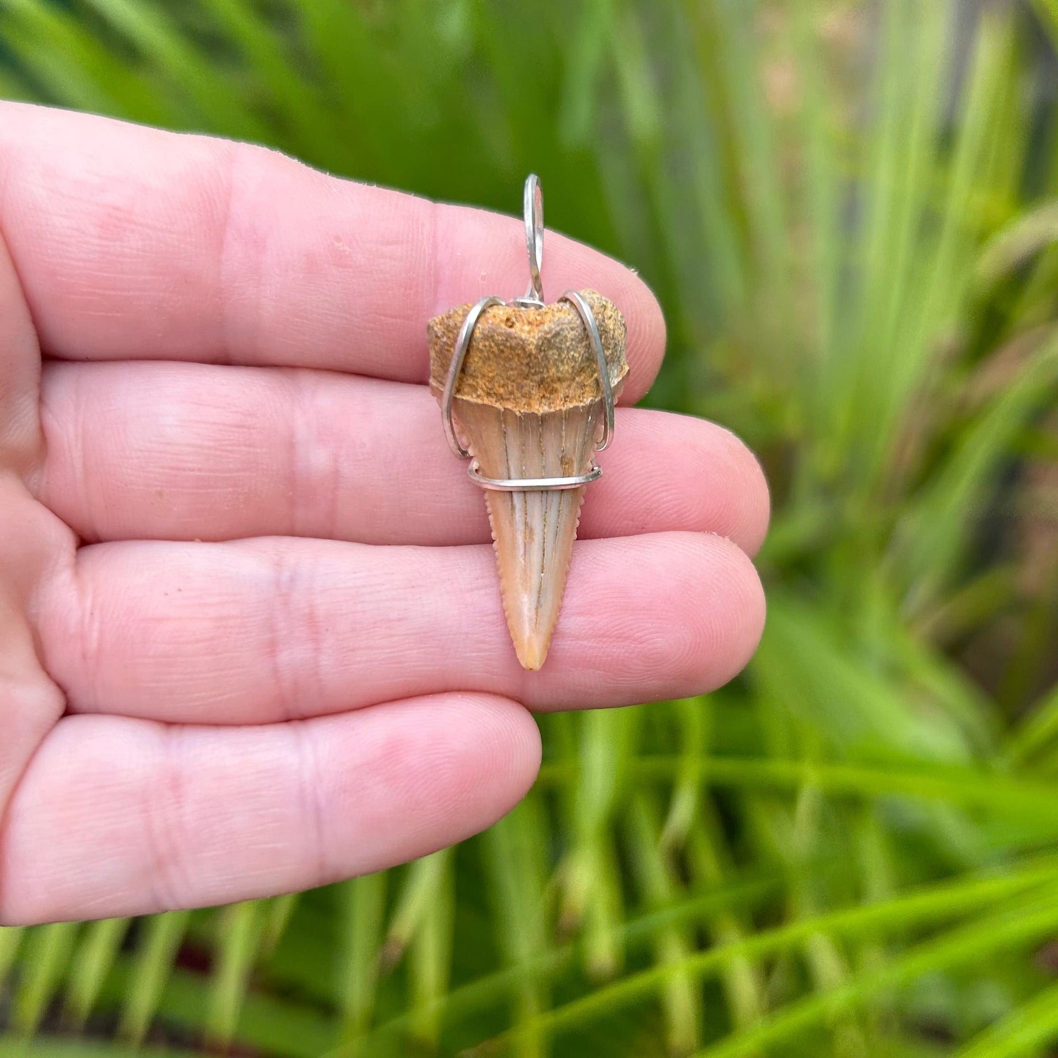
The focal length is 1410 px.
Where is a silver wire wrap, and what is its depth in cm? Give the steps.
Pixel: (530, 303)
Edges: (524, 490), (533, 172)
Apparent size = √((533 - 524)² + (490 - 172)²) = 318 px
True size ≈ 3.2 cm
Depth = focal length × true size / apparent size = 1410 × 3.2 / 318 = 14.2 cm
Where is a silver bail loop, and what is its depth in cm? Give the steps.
Pixel: (533, 239)
Edges: (533, 172), (534, 304)
Apparent size = √((534 - 533)² + (304 - 172)²) = 132 px
True size ≈ 1.3 cm
Depth = focal length × true size / apparent size = 1410 × 1.3 / 132 = 13.9 cm
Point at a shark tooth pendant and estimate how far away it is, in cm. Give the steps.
Pixel: (528, 425)
Edges: (528, 180), (532, 667)
Apparent size = √((532 - 528)² + (667 - 180)²) = 487 px
True size ≈ 4.9 cm
Depth = focal length × true size / apparent size = 1410 × 4.9 / 487 = 14.2 cm
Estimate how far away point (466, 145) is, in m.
0.168
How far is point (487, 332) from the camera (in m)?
0.139
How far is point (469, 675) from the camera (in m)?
0.143
